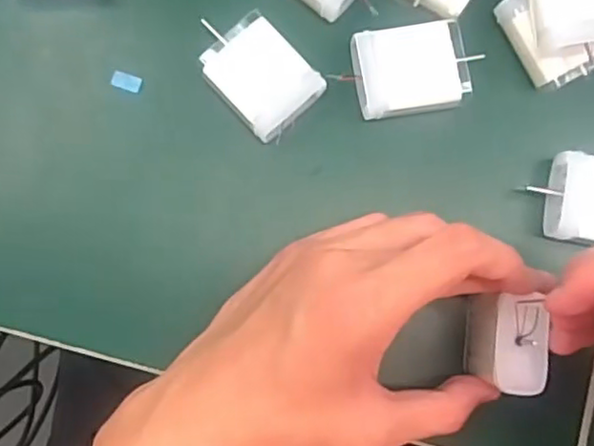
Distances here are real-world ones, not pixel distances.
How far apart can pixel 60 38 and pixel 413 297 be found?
219 millimetres

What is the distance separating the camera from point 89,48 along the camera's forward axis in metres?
0.32

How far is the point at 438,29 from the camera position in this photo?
1.013ft

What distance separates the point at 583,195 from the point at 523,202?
2.8 cm

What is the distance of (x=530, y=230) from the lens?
0.32m

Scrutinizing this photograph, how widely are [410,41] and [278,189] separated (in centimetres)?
9.5

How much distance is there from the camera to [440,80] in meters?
0.31

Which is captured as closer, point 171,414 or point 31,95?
point 171,414

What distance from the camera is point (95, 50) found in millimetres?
317

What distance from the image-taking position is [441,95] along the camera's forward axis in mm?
307

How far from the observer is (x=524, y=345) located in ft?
0.87

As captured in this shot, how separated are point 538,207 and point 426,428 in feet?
0.40

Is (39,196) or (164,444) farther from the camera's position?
(39,196)

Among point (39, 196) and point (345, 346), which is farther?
point (39, 196)

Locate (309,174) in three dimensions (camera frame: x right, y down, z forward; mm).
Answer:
(5, -25, 318)

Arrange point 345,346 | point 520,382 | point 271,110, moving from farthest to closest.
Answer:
point 271,110 → point 520,382 → point 345,346

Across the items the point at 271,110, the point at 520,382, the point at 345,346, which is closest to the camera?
the point at 345,346

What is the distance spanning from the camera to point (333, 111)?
1.045ft

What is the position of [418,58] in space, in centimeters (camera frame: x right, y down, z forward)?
(5.7, -7.9, 30.7)

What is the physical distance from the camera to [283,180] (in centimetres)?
31.5

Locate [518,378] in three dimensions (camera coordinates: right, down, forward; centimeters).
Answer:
(8.8, 6.2, 26.3)

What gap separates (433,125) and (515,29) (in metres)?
0.06

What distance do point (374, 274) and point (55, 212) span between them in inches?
6.76
